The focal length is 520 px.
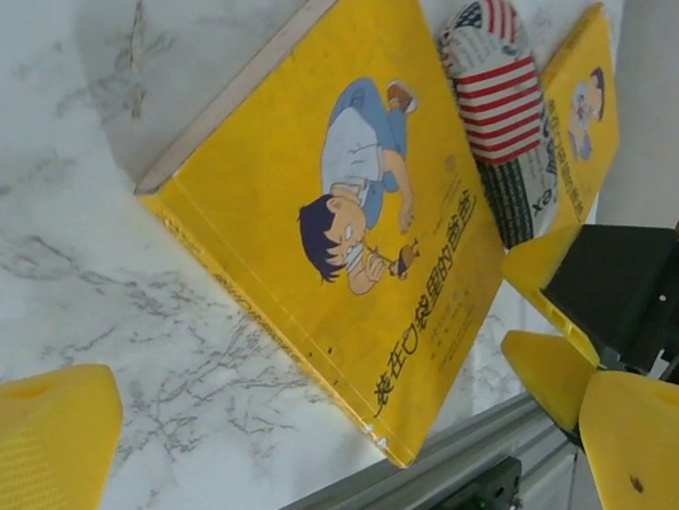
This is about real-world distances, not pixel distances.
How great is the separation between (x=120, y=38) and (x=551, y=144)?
0.815 feet

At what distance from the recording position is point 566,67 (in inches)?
15.18

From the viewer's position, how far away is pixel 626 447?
81mm

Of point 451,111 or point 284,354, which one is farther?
point 451,111

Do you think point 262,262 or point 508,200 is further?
point 508,200

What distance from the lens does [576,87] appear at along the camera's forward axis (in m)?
0.409

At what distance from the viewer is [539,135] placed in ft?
0.967

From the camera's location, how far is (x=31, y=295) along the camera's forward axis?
137 millimetres

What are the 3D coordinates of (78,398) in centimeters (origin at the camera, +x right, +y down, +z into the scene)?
(-4.1, 2.3, 8.4)

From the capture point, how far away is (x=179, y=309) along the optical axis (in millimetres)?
171

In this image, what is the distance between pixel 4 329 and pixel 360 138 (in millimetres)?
136

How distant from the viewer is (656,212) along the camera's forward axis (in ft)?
1.797

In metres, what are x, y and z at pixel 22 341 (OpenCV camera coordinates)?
(-0.082, 0.022, 0.136)

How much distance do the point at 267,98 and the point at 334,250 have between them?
0.067m

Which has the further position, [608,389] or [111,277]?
[111,277]

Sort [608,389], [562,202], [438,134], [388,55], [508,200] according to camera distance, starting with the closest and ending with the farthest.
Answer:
[608,389] → [388,55] → [438,134] → [508,200] → [562,202]

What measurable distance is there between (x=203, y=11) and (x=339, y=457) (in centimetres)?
19.8

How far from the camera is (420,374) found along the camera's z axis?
0.274 meters

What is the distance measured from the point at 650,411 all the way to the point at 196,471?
15.5 centimetres

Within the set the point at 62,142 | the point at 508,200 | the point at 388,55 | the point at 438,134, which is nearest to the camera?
the point at 62,142

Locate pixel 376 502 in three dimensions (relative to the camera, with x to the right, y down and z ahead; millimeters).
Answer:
(20, 133, 286)

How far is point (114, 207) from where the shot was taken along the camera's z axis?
0.490 feet

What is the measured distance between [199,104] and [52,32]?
4.7 cm
